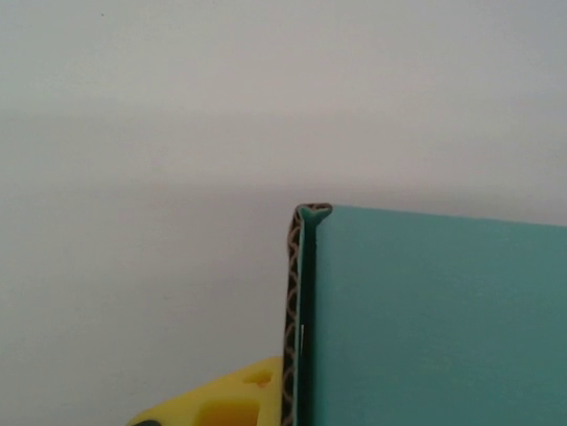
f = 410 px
### which of point (495,200) and point (4,347) does the camera see from farther away
Tell me briefly.
Point (495,200) is farther.

### Please tell me the depth of point (0,134) as seen from the camera. Report lengths in cm. Round it. Tell me briefly.
It's about 22 centimeters away.

### How far into the scene is point (274,269), counting from the camera? Report lengths in cm. Round it. Tell me briefly.
Roughly 20 centimeters.

### Is point (262,155) nearer than 60 centimeters to the camera or not? Write 1 for yes and 0 for no.
1

### Based on this photo, what's the distance between point (4,347) and point (262,155)? Report lengths in cm. Round it. Tell me briefly.
Approximately 15 centimeters.

### Not the pixel distance, the real one: how far is point (88,284) from point (495,200)? Report lengths in cm. Round it. Tell me briefly.
It's about 23 centimeters.

### What's the 3D distance point (0,134) to point (122,238)? Report lengths in cm. Round it. Tell me briefly.
Approximately 9 centimeters.

### Find the depth of point (122,238). Report lengths in cm. Round it. Tell me briefly.
Point (122,238) sits about 20 centimeters away.

